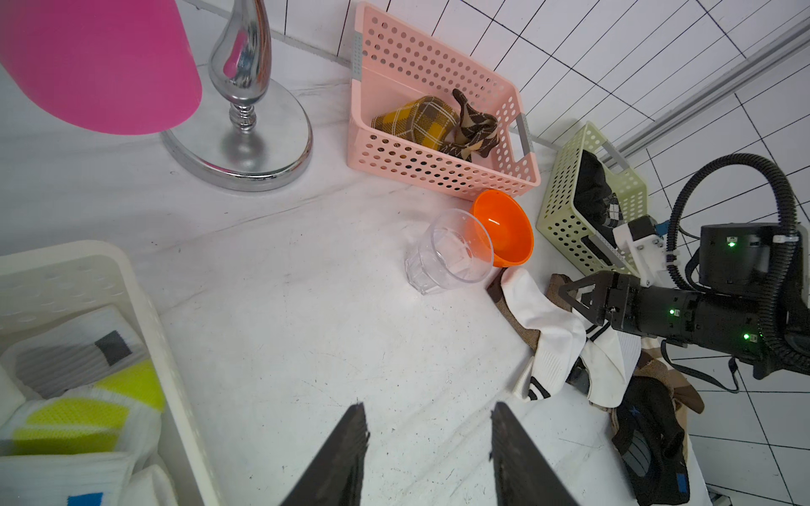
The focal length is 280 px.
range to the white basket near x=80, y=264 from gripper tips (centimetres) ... 22.4
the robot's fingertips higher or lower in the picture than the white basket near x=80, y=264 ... lower
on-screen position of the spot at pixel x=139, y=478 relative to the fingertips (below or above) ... below
